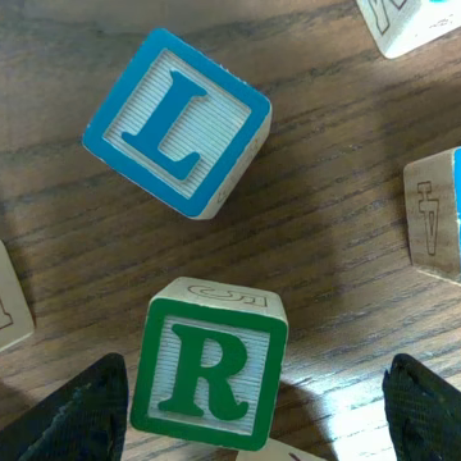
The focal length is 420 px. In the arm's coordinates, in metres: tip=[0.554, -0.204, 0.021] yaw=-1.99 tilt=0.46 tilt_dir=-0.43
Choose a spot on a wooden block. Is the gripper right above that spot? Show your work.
Wooden block: at (177, 132)
Spot straight below the gripper: (248, 377)
Offset right in the picture ~ -0.015 m
Offset up in the picture ~ 0.053 m
Picture right, in the arm's axes = (cos(yaw), sin(yaw)) = (cos(-1.99), sin(-1.99)) = (-0.407, -0.913)
Picture up, in the arm's axes = (-sin(yaw), cos(yaw)) = (0.913, -0.407)
Move = offset right * picture right + offset up * picture up = -0.015 * (-0.407, -0.913) + 0.053 * (0.913, -0.407) = (0.054, -0.008) m
Target = tip + move = (0.554, -0.204) + (0.054, -0.008) = (0.608, -0.212) m
Distance to move = sqrt(0.054**2 + (-0.008)**2) = 0.055 m
Lined up (within 0.02 m)? 0.055 >= 0.02, so no
